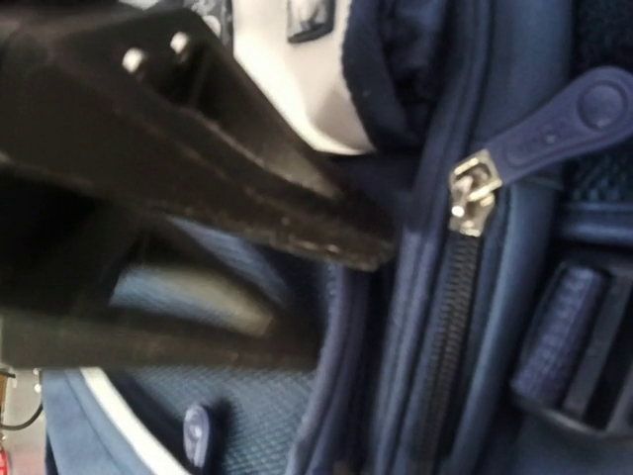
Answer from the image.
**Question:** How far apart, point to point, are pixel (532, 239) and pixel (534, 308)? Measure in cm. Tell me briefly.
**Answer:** approx 1.4 cm

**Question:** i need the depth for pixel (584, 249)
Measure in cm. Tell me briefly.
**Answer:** Roughly 9.3 cm from the viewpoint.

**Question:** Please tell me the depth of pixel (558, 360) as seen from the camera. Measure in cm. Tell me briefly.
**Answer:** It's roughly 9.2 cm from the lens.

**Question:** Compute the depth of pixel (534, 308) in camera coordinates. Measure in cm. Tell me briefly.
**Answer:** About 9.7 cm.

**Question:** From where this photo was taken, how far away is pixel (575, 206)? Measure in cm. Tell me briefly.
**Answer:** Roughly 9.3 cm.

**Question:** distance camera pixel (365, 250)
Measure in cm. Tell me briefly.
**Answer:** 10.5 cm, roughly.

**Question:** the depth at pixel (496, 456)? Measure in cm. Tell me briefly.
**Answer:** Approximately 9.9 cm.

